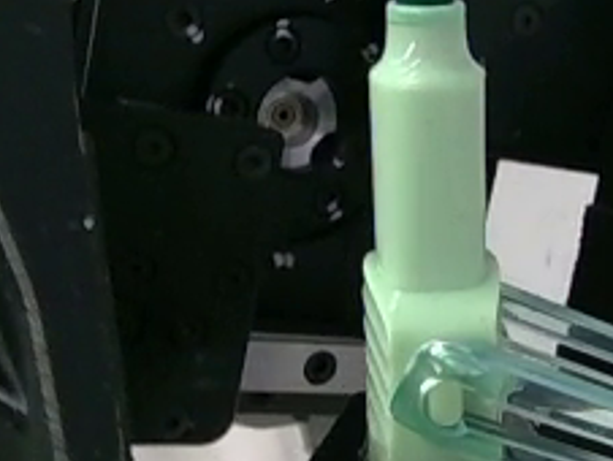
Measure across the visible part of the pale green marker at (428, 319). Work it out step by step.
Actual size ≈ 1.2 cm
Opposite edges: (368, 320), (498, 319)
Size in pixels = √((498 - 368)² + (320 - 319)²) = 130 px
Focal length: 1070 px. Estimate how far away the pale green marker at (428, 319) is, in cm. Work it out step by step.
Distance from the camera = focal length × actual size / size in pixels = 1070 × 1.2 / 130 = 9.9 cm
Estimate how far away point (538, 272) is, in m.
0.49
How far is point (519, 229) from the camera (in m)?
0.51
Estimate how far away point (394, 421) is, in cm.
10.0
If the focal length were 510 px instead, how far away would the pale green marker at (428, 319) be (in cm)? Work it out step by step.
Distance from the camera = focal length × actual size / size in pixels = 510 × 1.2 / 130 = 4.7 cm
